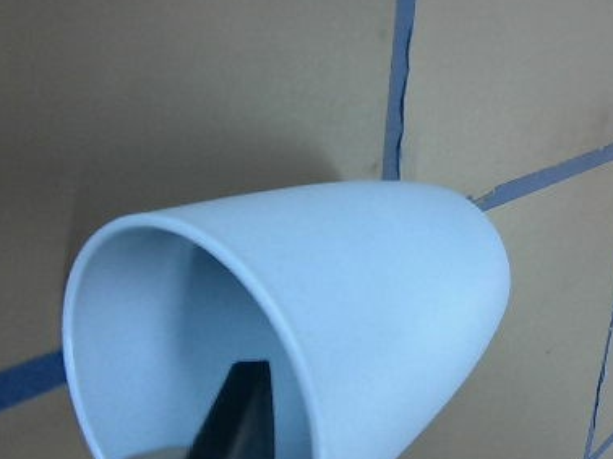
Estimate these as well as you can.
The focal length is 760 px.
[INFO] jaw tip to the cup at [362, 286] distance: 30 mm
